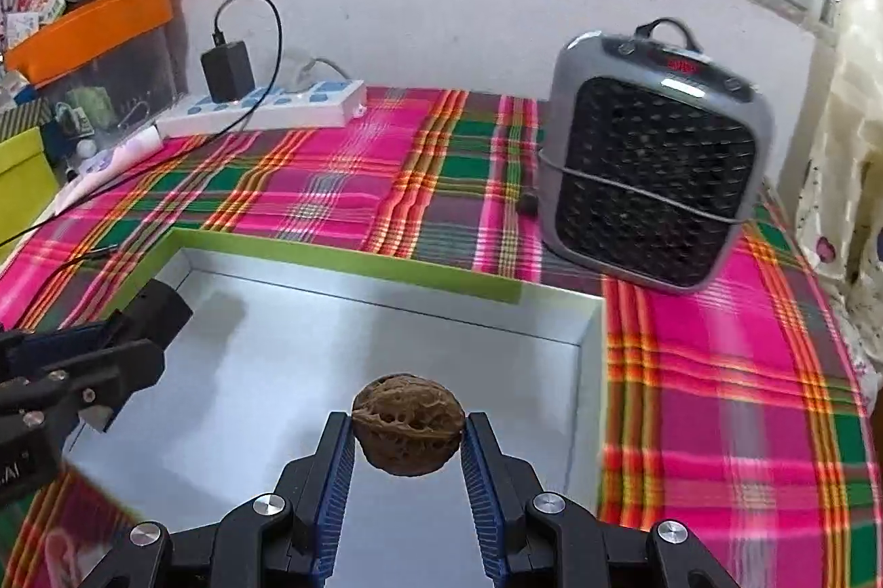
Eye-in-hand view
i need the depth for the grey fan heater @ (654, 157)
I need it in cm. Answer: About 15.5cm from the camera.
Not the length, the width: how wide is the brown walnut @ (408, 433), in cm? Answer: The brown walnut @ (408, 433): about 3.0cm.
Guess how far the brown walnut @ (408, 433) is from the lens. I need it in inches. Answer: 4.1in.
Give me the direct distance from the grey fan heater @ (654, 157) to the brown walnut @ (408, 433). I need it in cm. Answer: Somewhere around 16.1cm.
